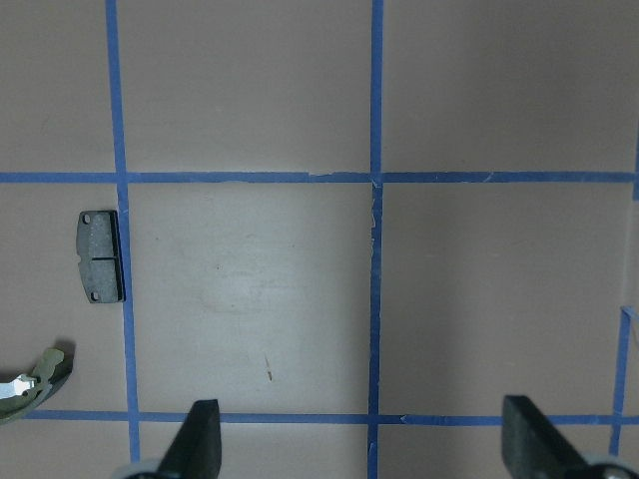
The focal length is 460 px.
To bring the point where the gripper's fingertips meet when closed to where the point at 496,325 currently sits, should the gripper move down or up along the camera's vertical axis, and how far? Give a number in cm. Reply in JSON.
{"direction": "down", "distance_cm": 2.5}

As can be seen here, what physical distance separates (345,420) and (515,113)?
1.105ft

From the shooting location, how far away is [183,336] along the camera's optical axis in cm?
45.7

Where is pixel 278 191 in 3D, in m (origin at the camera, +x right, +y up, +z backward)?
(-0.042, 0.047, -0.437)

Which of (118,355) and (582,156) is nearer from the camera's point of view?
(582,156)

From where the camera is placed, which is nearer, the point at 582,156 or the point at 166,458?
the point at 166,458

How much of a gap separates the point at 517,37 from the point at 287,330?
0.345m

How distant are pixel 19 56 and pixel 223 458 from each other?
17.11 inches

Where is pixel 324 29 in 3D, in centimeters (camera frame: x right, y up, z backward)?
(0.3, 19.1, -41.8)

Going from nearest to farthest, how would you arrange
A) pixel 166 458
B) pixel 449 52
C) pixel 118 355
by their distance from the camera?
pixel 166 458 < pixel 449 52 < pixel 118 355

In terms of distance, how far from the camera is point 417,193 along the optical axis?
43.5 centimetres

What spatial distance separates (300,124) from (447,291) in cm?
21.2

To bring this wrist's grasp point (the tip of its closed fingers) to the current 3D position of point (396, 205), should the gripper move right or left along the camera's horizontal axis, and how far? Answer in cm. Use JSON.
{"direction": "right", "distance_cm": 5.8}

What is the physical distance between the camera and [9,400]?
44.1cm

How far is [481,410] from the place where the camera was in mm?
461

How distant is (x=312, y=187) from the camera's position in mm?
436

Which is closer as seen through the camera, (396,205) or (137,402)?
(396,205)

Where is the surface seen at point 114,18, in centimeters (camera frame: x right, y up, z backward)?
(-18.9, 20.3, -42.0)

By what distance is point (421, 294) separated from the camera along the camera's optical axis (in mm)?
447

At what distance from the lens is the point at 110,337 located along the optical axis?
458mm

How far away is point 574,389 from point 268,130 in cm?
39.1

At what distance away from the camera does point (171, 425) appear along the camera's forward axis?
0.469 metres

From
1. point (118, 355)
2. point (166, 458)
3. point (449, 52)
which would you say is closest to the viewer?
point (166, 458)

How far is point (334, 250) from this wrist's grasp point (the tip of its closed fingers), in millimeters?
287

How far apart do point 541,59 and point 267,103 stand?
0.826 feet

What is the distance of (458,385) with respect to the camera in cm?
45.8

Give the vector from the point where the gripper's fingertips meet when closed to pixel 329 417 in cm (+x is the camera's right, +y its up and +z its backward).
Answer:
(-0.5, -11.9, -30.3)
